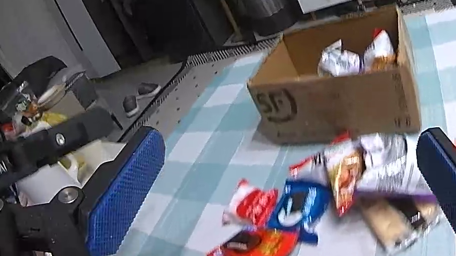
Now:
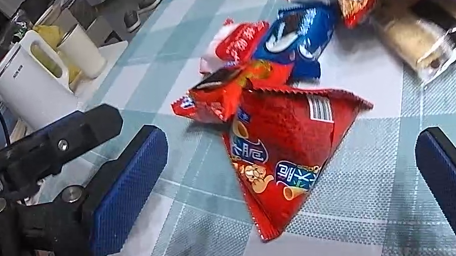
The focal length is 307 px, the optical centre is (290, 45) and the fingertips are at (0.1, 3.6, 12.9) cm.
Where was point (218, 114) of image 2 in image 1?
out of view
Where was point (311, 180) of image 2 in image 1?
out of view
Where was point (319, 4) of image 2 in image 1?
[319, 185]
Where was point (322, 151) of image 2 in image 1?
out of view
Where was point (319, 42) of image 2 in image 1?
[318, 214]
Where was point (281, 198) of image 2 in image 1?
out of view
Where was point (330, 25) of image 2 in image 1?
[326, 200]
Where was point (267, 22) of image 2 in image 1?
[277, 191]
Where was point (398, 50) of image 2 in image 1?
[374, 227]
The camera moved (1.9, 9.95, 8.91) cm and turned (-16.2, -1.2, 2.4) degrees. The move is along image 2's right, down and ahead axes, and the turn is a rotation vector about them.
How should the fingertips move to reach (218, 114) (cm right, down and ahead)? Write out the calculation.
In image 1: out of view, so can't triangulate
Estimated depth ≈ 20.9 cm
Right of the camera ≈ -5.1 cm
Down from the camera ≈ 4.9 cm
Offset = (right, down, depth) - fingertips = (-5.1, 4.9, 20.9) - (0.1, 3.6, 12.9) = (-5.2, 1.3, 8.0) cm
If I closed now, would that point be between the fingertips? no
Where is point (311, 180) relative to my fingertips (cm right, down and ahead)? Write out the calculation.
In image 1: out of view, so can't triangulate
Estimated depth ≈ 17.1 cm
Right of the camera ≈ 1.2 cm
Down from the camera ≈ 8.1 cm
Offset = (right, down, depth) - fingertips = (1.2, 8.1, 17.1) - (0.1, 3.6, 12.9) = (1.1, 4.5, 4.2) cm
If I closed now, would that point be between the fingertips? no
